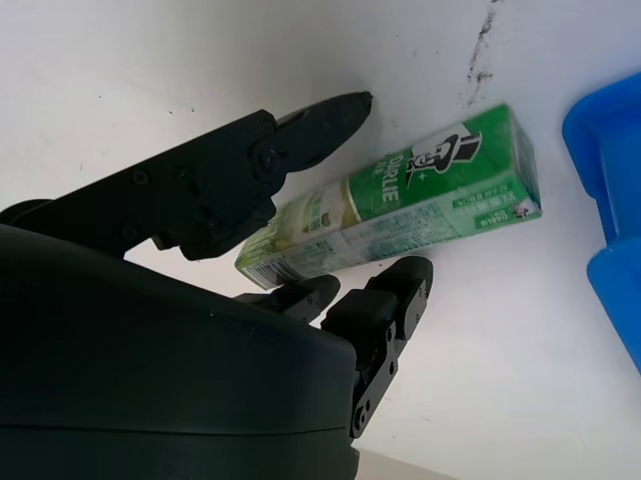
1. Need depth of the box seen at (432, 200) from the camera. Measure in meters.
Approx. 0.131 m.
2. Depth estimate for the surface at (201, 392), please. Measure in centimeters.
Approx. 6.2 cm.
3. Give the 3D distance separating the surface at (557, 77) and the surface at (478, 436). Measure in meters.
Approx. 0.355 m.
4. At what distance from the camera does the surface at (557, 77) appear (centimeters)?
Approx. 12.9 cm.
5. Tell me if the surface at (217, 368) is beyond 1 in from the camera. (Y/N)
Y.
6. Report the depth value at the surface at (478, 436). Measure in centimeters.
Approx. 37.8 cm.
